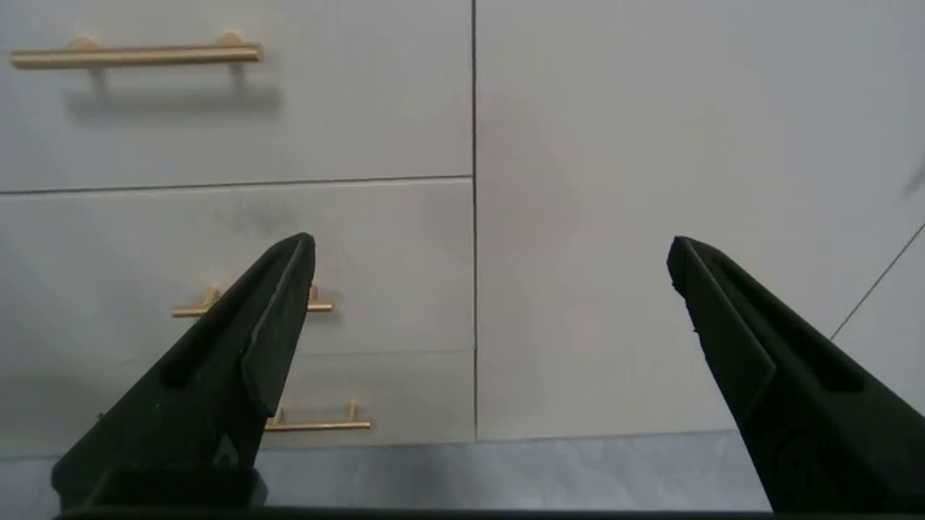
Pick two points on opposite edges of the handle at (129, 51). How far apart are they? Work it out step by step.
Actual size ≈ 13.6 cm
Edges: (10, 55), (260, 47)
Size in the image = √((260 − 10)² + (55 − 47)²) = 250 px
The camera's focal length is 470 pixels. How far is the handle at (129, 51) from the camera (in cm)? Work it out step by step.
Depth = focal length × actual size / size in the image = 470 × 13.6 / 250 = 25.6 cm
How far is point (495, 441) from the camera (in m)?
0.76
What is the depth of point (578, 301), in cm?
48.5
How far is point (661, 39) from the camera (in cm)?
29.0
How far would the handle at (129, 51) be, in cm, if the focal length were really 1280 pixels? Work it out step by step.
Depth = focal length × actual size / size in the image = 1280 × 13.6 / 250 = 69.6 cm
